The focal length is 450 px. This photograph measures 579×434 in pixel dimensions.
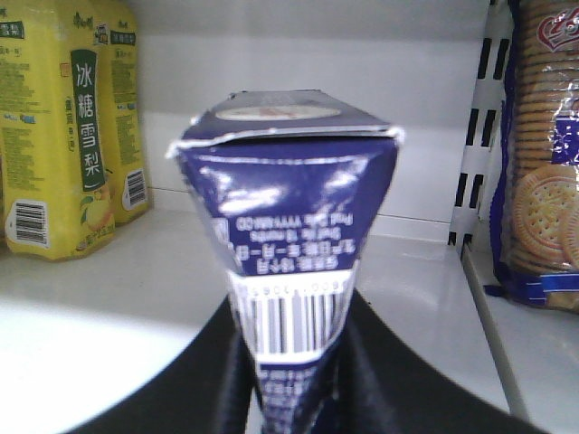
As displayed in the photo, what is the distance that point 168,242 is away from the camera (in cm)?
34.1

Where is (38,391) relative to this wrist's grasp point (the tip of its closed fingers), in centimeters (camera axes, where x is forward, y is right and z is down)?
(6.8, -10.5, 4.9)

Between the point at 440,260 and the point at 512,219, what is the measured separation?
75 millimetres

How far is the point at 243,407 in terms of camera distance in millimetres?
64

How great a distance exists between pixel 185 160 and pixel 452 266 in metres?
0.285

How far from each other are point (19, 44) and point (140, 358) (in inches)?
7.55

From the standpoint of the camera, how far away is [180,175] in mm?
400

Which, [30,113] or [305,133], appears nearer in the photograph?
[305,133]

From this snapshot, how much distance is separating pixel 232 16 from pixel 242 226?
1.037 ft

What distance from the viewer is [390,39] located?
13.03 inches

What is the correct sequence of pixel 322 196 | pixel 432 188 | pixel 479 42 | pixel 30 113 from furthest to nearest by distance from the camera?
pixel 432 188 > pixel 479 42 > pixel 30 113 > pixel 322 196

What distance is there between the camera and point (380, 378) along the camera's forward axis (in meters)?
0.072

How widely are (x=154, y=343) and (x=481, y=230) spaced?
0.251 meters

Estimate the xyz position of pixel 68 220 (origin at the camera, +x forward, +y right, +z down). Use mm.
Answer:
(290, -142, 12)

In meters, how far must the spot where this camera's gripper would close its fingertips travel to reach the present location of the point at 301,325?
0.038

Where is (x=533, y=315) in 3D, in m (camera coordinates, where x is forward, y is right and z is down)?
(0.259, 0.140, 0.065)

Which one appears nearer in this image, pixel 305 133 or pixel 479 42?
pixel 305 133

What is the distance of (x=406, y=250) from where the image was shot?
0.350 metres

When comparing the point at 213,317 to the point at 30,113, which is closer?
the point at 213,317

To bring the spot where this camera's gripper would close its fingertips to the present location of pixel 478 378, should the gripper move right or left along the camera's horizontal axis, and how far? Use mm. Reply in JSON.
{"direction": "right", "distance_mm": 87}

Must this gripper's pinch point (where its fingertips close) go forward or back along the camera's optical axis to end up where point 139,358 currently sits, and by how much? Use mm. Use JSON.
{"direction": "forward", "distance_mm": 91}

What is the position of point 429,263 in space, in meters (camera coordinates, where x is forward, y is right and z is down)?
(0.326, 0.102, 0.045)

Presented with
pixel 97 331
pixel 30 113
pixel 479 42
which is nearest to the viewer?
pixel 97 331

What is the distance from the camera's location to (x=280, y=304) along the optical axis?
0.082 meters

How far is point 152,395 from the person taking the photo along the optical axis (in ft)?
0.221

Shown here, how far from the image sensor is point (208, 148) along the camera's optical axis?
80 mm

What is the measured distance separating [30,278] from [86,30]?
16.1cm
